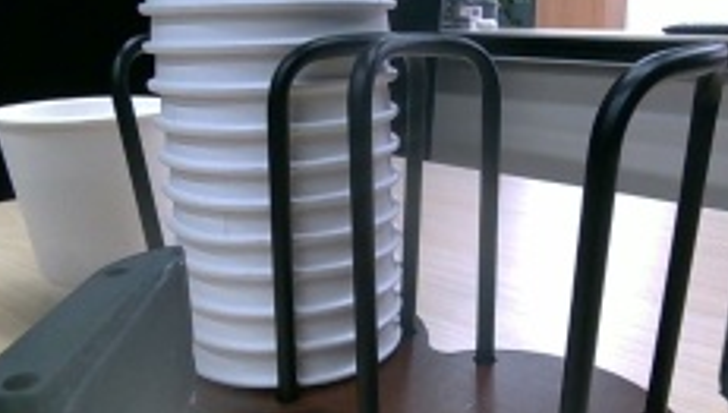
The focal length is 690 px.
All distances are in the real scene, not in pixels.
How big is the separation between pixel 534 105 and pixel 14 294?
1.439m

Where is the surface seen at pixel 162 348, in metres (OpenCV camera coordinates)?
(-0.027, 0.019, 0.093)

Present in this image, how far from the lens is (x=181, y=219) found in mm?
234

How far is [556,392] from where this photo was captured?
0.742 ft

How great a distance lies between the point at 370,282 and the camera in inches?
7.68

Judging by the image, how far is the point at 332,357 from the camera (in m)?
0.235

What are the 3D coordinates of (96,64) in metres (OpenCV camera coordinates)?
(-0.489, -0.259, 1.292)

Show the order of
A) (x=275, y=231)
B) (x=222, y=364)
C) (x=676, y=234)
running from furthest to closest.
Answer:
(x=222, y=364)
(x=275, y=231)
(x=676, y=234)

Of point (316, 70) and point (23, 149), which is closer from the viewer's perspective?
point (316, 70)

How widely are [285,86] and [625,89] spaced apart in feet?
0.334

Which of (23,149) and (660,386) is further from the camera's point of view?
(23,149)

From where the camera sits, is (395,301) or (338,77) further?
(395,301)

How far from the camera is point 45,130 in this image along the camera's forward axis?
1.037 ft

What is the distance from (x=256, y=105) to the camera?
0.691 feet

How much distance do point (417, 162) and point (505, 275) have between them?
131 millimetres

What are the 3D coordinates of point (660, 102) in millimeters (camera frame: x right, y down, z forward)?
(638, -223, 1449)

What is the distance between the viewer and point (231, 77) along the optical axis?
0.688ft

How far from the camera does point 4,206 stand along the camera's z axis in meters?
0.531

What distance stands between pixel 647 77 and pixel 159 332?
10.1cm

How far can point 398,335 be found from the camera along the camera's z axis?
26.4 centimetres

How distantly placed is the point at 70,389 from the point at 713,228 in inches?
18.16

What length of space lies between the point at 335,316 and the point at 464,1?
6.413 feet

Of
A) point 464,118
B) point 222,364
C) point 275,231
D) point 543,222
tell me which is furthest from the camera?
point 464,118
